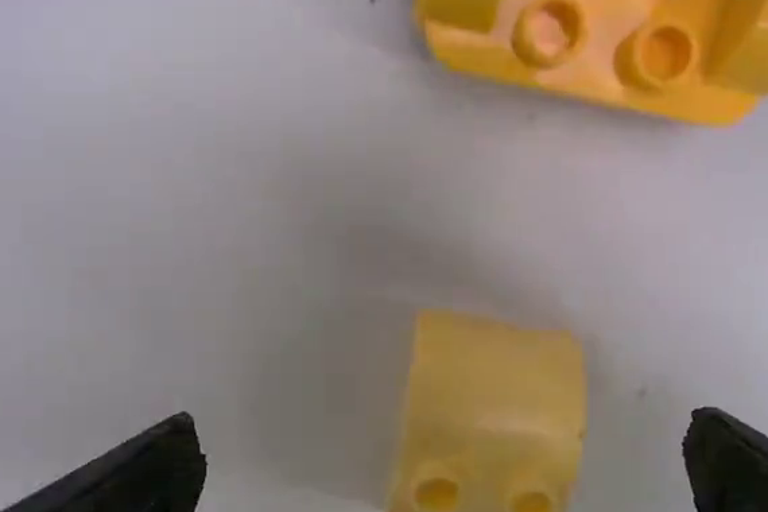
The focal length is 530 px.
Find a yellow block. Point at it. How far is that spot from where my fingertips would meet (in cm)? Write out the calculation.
Where the fingertips would meet: at (445, 439), depth ~ 9.5 cm
Yellow block: at (493, 419), depth ~ 8.4 cm
Forward = object depth - fingertip depth = 8.4 - 9.5 = -1.1 cm
Right of the fingertips ~ 0.8 cm
Down from the fingertips ~ -0.7 cm
Total distance = sqrt(forward**2 + right**2 + down**2) = sqrt((-1.1)**2 + 0.8**2 + (-0.7)**2) = 1.5 cm
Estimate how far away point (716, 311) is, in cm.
11.1
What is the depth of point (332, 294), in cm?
10.8
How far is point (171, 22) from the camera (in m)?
0.095
